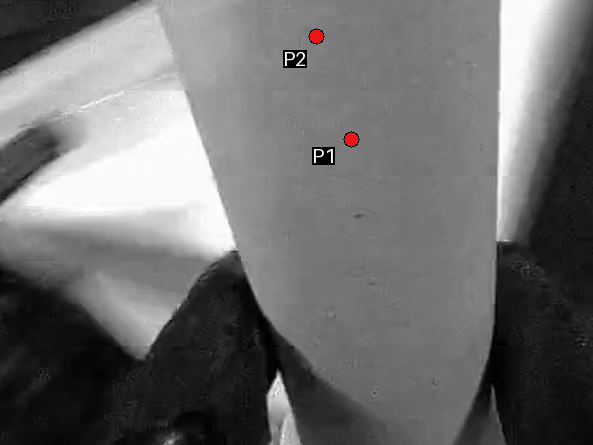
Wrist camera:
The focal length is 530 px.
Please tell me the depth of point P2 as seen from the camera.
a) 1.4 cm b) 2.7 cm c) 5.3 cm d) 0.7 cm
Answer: c)
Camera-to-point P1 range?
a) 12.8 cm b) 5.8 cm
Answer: b)
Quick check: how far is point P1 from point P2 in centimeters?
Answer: 1.2 cm
